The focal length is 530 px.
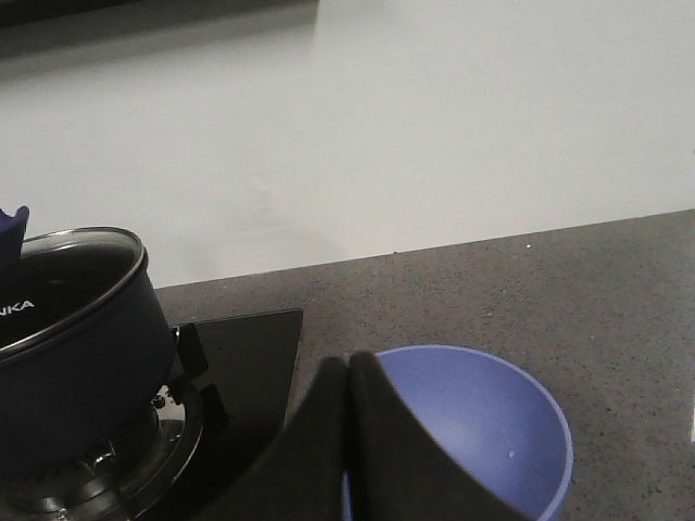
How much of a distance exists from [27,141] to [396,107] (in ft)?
1.292

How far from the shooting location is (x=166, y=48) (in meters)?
0.534

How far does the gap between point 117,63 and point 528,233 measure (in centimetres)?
47.5

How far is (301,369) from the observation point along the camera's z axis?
469 millimetres

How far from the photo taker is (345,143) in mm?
583

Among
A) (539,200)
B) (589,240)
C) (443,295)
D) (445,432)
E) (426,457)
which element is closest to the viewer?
(426,457)

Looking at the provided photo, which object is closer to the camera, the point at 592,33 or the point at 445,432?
the point at 445,432

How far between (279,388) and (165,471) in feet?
0.349

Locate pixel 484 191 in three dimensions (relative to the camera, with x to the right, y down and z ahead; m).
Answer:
(0.153, -0.066, 0.613)

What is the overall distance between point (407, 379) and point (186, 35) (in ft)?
1.308

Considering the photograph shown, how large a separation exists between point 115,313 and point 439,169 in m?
0.389

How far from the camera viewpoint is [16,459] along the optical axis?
30.4cm

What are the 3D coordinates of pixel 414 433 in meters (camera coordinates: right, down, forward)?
(0.009, 0.028, 0.081)

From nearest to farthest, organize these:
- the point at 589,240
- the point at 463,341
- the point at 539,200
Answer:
the point at 463,341 < the point at 589,240 < the point at 539,200

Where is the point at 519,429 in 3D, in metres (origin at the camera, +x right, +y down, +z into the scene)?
(0.098, 0.105, 0.312)

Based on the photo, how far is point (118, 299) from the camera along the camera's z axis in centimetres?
32.6

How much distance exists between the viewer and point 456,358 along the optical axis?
13.52 inches

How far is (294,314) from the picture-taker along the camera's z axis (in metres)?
0.539

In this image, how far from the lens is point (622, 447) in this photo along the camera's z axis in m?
0.338

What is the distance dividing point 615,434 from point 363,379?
31.6cm

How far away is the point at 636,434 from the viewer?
34.5 cm

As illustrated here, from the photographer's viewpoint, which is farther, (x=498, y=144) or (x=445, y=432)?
(x=498, y=144)

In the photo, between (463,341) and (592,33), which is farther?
(592,33)
